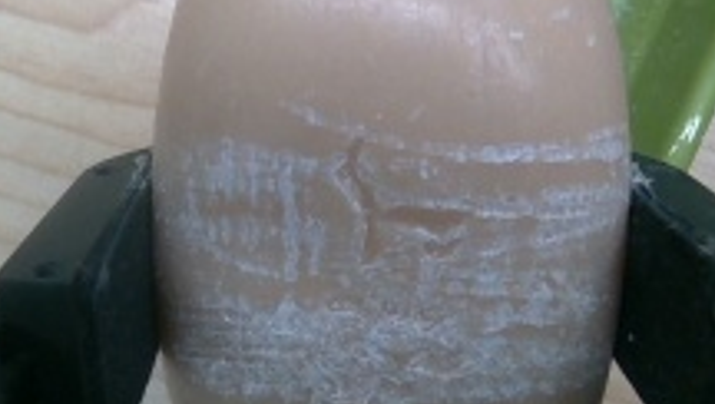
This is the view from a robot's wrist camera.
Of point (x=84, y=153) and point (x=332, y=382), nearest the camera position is point (x=332, y=382).
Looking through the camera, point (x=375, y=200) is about 7 centimetres away.
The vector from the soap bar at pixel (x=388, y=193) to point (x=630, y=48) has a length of 11 centimetres.
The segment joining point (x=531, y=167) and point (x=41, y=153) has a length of 13 centimetres.
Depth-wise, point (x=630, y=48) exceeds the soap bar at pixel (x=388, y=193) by 9 centimetres.
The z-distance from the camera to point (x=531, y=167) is 7 centimetres.
